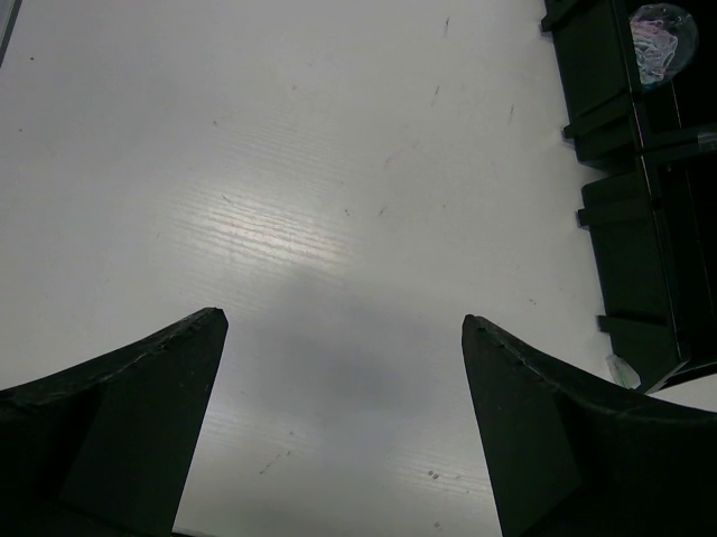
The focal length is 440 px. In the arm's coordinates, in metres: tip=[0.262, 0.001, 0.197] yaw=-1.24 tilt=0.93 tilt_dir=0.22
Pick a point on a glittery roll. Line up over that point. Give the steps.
Glittery roll: at (661, 40)
Spot straight below the gripper: (315, 304)
Gap right in the picture ≈ 0.249 m
Gap up in the picture ≈ 0.195 m
Picture right, in the arm's axes = (cos(yaw), sin(yaw)) = (cos(-1.24), sin(-1.24)) = (0.325, -0.946)
Picture up, in the arm's axes = (-sin(yaw), cos(yaw)) = (0.946, 0.325)
Move = gap right × picture right + gap up × picture up = 0.249 × (0.325, -0.946) + 0.195 × (0.946, 0.325) = (0.265, -0.172) m
Goal = tip + move = (0.262, 0.001) + (0.265, -0.172) = (0.527, -0.171) m
Distance to move = √(0.265² + (-0.172)²) = 0.316 m
Lined up to begin with (within 0.02 m)? 0.316 ≥ 0.02, so no
